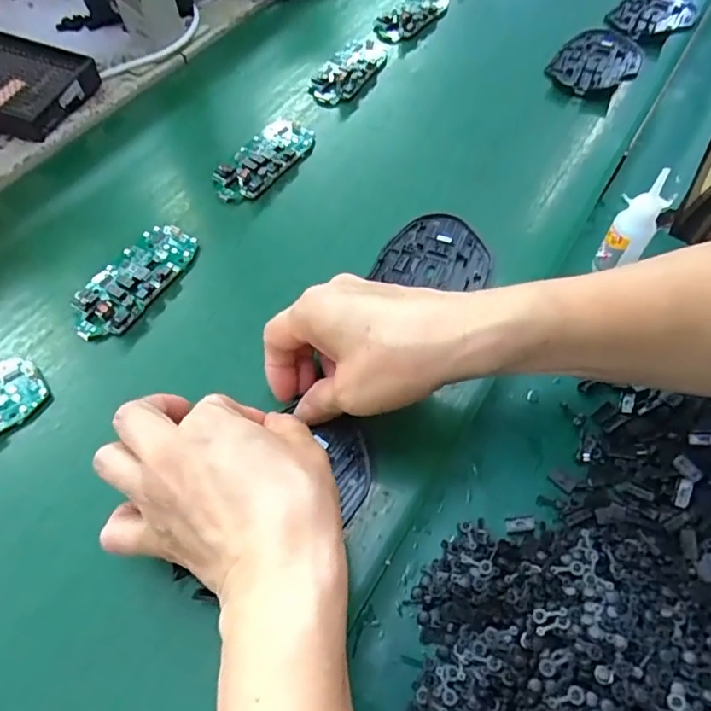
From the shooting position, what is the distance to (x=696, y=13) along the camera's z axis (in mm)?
520

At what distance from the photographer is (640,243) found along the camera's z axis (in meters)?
0.315

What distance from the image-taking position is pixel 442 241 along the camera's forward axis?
0.377 metres

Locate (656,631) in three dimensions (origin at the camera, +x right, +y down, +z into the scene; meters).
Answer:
(0.127, 0.116, 0.224)

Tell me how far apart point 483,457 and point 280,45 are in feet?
1.636

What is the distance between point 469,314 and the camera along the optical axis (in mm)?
235

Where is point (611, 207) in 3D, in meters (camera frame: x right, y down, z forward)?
(0.189, -0.109, 0.385)

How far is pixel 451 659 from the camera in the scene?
0.241m

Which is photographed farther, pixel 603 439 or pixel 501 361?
pixel 603 439

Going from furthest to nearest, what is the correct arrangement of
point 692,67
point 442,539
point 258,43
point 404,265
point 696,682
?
point 258,43, point 692,67, point 404,265, point 442,539, point 696,682

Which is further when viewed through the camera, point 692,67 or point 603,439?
point 692,67

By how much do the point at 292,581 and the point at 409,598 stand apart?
0.089 meters

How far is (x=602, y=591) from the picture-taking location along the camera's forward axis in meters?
0.236

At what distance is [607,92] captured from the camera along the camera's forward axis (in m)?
0.452

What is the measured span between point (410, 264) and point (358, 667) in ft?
0.795

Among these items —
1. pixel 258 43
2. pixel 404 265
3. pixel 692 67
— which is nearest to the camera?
pixel 404 265

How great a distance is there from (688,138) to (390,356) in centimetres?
36.4

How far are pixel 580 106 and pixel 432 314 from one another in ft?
1.124

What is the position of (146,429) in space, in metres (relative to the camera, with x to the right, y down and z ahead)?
(-0.094, 0.033, 0.247)

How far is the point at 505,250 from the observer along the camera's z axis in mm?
545

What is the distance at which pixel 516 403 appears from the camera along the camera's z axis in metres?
0.307

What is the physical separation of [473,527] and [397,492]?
4.3cm

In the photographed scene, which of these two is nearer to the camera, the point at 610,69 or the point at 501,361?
the point at 501,361
